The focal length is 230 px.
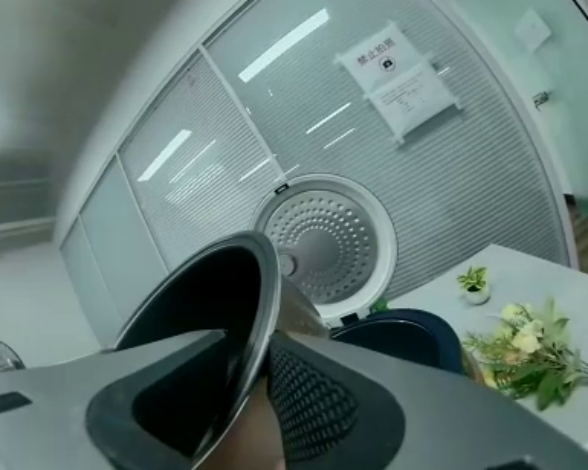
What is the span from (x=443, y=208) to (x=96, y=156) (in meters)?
2.569

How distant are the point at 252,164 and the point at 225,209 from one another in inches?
12.14

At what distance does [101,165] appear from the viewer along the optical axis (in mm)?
1538

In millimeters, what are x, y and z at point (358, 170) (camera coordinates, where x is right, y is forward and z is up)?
(294, 1021, 287)

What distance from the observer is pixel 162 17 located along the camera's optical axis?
1.076 meters

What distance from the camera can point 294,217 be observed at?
425 millimetres

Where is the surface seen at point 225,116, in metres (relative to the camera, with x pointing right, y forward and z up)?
(-0.362, 1.136, 0.657)

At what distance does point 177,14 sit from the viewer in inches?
41.28

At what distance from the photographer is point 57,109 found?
142.9 cm

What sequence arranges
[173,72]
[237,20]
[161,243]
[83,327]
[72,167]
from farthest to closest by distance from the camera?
[83,327] > [72,167] > [161,243] > [173,72] > [237,20]

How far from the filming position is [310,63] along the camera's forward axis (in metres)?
0.954

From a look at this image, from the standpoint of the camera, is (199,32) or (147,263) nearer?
(199,32)

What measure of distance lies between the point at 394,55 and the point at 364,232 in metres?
0.953

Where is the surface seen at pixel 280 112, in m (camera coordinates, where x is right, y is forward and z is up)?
(-0.051, 1.052, 0.606)

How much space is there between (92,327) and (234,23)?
12.027 feet

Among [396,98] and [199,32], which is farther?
[199,32]

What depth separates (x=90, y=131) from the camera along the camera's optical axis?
4.960ft

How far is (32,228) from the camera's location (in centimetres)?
186.2

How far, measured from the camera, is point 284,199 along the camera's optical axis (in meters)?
0.421

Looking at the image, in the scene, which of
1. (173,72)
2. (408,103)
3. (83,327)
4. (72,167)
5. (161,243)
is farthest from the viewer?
(83,327)

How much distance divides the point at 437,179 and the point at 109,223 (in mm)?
2401

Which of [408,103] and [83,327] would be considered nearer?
[408,103]

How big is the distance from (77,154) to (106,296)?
158.0 centimetres
